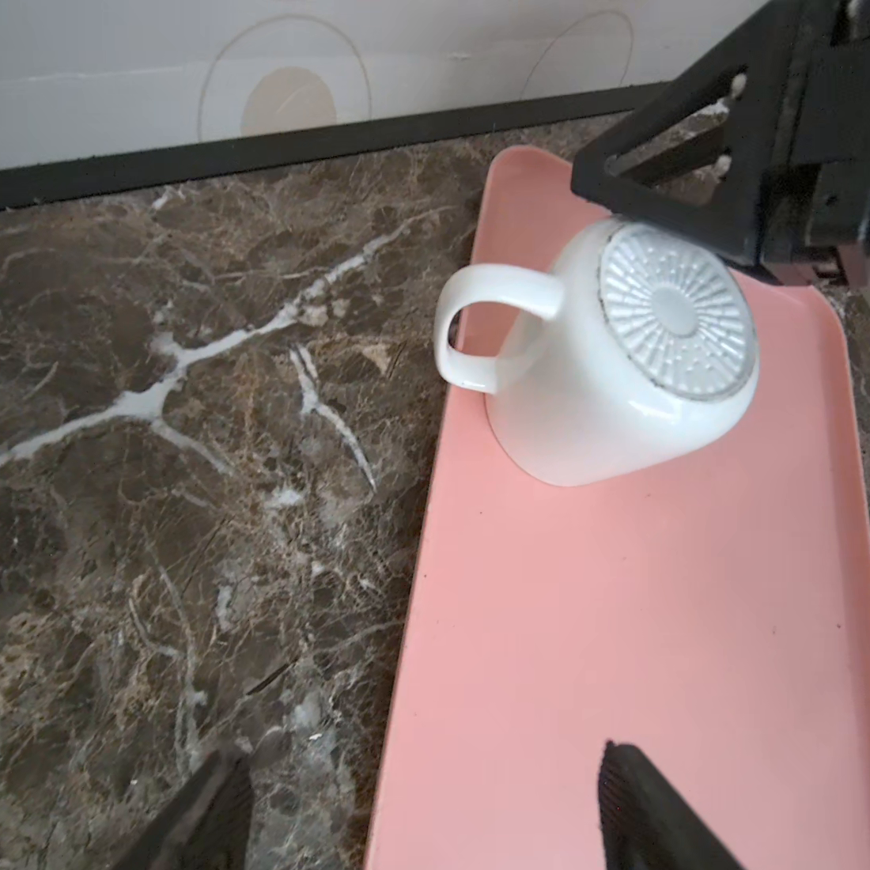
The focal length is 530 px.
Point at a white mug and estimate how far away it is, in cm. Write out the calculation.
Position in the image: (619, 377)
Opposite edges: (563, 250), (638, 469)
Apparent span = √((638 - 563)² + (469 - 250)²) = 231 px
Physical span ≈ 8.7 cm
Distance = focal length × physical span / apparent span = 530 × 8.7 / 231 = 20.0 cm
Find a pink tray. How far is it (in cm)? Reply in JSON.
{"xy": [656, 607], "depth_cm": 26.5}
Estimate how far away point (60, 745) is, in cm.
17.7
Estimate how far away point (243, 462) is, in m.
0.223
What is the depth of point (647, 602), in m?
0.264
